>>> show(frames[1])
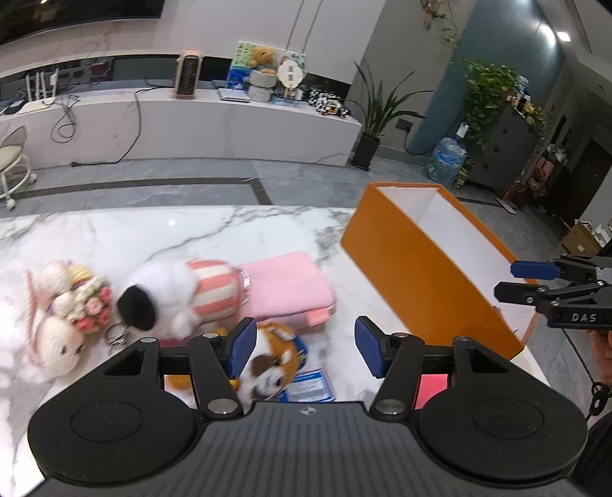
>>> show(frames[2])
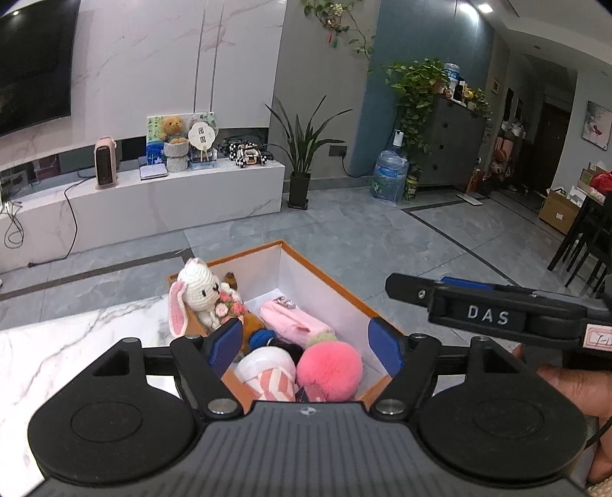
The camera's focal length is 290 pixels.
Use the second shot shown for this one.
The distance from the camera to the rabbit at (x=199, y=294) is 13.1 inches.
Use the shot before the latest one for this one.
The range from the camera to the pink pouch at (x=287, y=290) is 11.9 inches.
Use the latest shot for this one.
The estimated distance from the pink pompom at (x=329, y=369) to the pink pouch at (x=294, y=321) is 4.3 inches.
